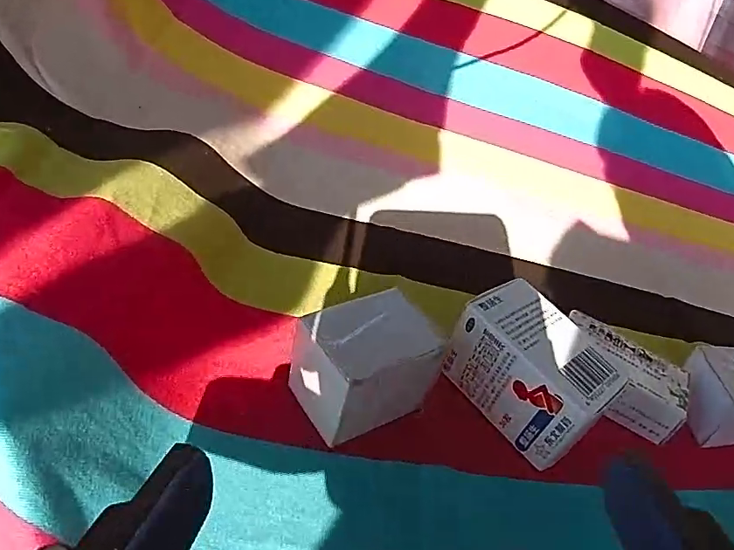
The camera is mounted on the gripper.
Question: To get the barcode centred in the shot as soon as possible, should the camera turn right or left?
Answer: Right

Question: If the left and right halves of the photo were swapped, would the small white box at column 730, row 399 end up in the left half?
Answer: Yes

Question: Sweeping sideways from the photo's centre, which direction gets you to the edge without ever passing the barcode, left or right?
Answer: Left

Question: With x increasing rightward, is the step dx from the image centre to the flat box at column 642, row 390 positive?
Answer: Yes

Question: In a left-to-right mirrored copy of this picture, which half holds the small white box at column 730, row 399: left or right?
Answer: Left

